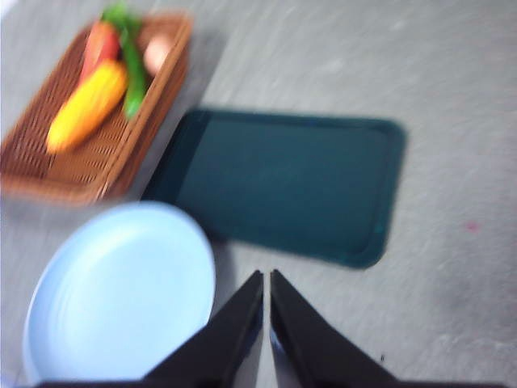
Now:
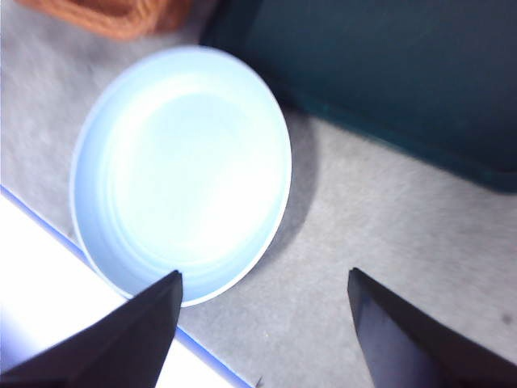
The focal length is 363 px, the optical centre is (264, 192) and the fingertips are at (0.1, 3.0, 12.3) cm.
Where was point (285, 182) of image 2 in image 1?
[210, 291]
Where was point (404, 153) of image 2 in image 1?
[292, 256]
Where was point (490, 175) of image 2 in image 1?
[346, 258]
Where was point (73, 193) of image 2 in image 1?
[29, 330]
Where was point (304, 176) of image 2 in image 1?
[224, 284]
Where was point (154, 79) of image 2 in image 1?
[103, 230]
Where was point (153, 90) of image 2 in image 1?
[101, 239]
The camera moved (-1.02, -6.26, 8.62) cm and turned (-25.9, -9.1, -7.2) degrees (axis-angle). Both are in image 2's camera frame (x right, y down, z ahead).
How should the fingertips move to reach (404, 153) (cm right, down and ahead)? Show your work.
Same point in image 1: (292, 256)
Lens distortion: small
Without the rotation = (292, 256) rotated by (25.9, 9.1, 7.2) degrees = (355, 95)
Shift in y = 95 - 153 = -58 px
Pixels from centre = 95 - 192 = -97 px
Depth = (focal length × move down - pixels from centre × move ahead) / shift = (363 × (-6.26) - (-97) × 8.62) / (-58) = (-2272.38 - (-836.14)) / (-58) = -1436.24 / (-58) = 24.8 cm
Right of the camera = (x - centre x) × depth / focal length = (404 - 264) × 24.8 / 363 = 9.6 cm
Down from the camera = (y - centre y) × depth / focal length = (153 - 192) × 24.8 / 363 = -2.7 cm
Offset = (right, down, depth) - fingertips = (9.6, -2.7, 24.8) - (0.1, 3.0, 12.3) = (9.5, -5.7, 12.5) cm
Between the fingers? no
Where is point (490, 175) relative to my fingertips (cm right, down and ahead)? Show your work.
Same point in image 1: (346, 258)
Lens distortion: small
Without the rotation = (346, 258) rotated by (25.9, 9.1, 7.2) degrees = (413, 104)
Shift in x = 413 - 490 = -77 px
Pixels from centre = 413 - 264 = 149 px
Depth = (focal length × move right - pixels from centre × move ahead) / shift = (363 × (-1.02) - 149 × 8.62) / (-77) = (-370.26 - 1284.38) / (-77) = -1654.64 / (-77) = 21.5 cm
Right of the camera = (x - centre x) × depth / focal length = (490 - 264) × 21.5 / 363 = 13.4 cm
Down from the camera = (y - centre y) × depth / focal length = (175 - 192) × 21.5 / 363 = -1.0 cm
Offset = (right, down, depth) - fingertips = (13.4, -1.0, 21.5) - (0.1, 3.0, 12.3) = (13.3, -4.0, 9.2) cm
Between the fingers? no
